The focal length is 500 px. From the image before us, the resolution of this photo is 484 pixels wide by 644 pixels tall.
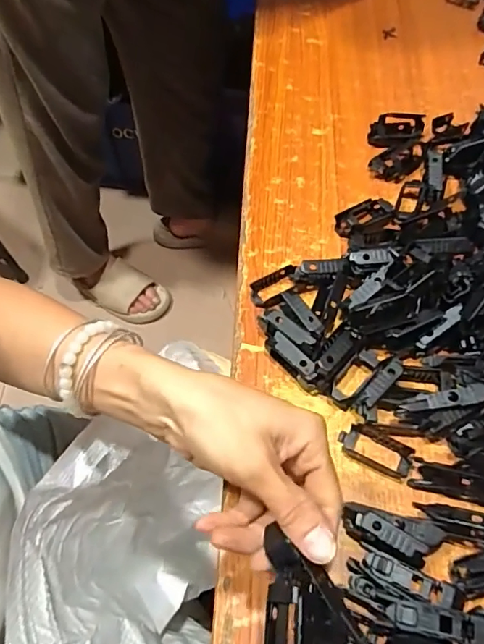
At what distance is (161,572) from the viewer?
1.745 feet

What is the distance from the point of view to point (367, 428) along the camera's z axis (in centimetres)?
35.8

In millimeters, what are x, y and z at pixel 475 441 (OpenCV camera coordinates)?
(157, 81, 336)

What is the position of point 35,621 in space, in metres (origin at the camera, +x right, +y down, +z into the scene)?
(-0.131, 0.191, 0.317)

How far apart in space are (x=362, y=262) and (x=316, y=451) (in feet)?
0.67

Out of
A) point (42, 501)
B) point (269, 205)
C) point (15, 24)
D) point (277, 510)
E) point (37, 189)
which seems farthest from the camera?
point (37, 189)

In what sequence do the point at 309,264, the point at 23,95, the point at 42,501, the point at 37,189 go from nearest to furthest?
the point at 42,501
the point at 309,264
the point at 23,95
the point at 37,189

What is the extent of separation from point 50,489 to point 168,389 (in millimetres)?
164

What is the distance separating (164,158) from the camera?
100.7 cm

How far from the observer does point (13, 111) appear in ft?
2.44

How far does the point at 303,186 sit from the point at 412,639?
374mm

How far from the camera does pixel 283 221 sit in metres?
0.46

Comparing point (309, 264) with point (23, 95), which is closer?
point (309, 264)

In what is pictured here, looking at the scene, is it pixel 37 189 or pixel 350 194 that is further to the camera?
pixel 37 189

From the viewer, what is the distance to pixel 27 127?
747 mm

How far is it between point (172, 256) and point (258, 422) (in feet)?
3.22

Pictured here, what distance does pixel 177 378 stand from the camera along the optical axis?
26.4cm

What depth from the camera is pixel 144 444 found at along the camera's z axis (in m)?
0.41

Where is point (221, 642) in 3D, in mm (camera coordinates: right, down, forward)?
(-12, 191, 299)

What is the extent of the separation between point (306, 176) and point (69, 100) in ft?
1.35

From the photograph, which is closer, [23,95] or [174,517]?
[174,517]

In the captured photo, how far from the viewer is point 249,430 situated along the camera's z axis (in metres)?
0.24

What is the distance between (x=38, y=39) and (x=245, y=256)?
0.42 m
